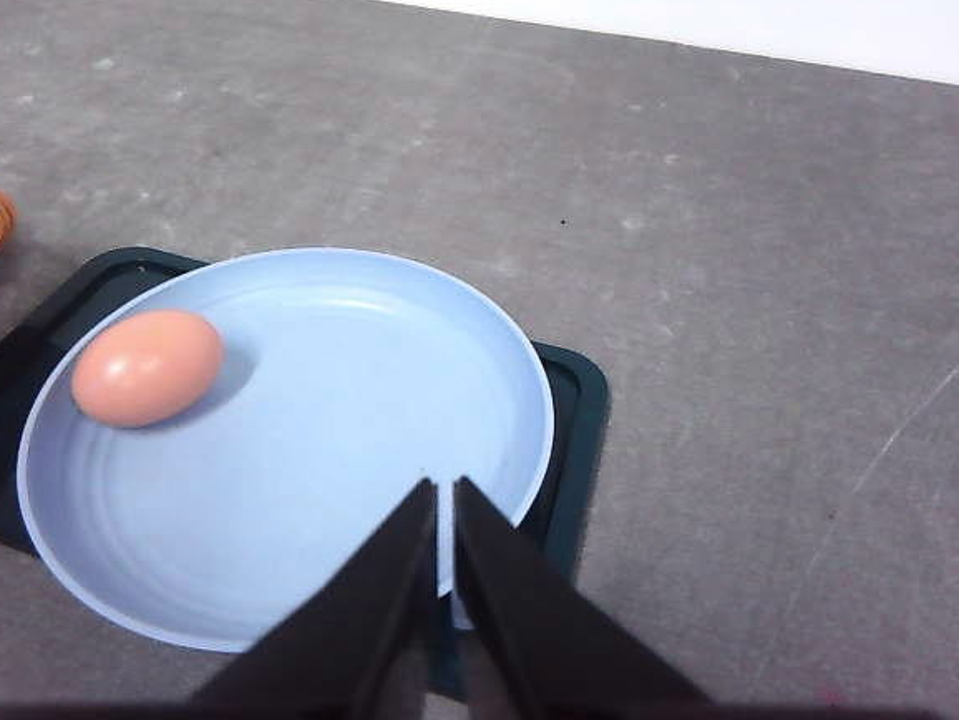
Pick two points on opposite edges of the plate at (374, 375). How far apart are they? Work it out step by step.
Actual span ≈ 19.3 cm
Edges: (24, 514), (543, 370)
Apparent span = √((543 - 24)² + (514 - 370)²) = 539 px
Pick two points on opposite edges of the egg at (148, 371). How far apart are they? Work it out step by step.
Actual span ≈ 4.2 cm
Edges: (123, 320), (170, 415)
Apparent span = √((170 - 123)² + (415 - 320)²) = 106 px
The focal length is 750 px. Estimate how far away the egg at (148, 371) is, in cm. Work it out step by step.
Distance from the camera = focal length · actual span / apparent span = 750 · 4.2 / 106 = 29.7 cm
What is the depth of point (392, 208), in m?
0.446
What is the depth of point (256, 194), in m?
0.452
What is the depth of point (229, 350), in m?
0.340
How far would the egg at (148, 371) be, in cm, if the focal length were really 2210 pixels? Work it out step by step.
Distance from the camera = focal length · actual span / apparent span = 2210 · 4.2 / 106 = 87.6 cm
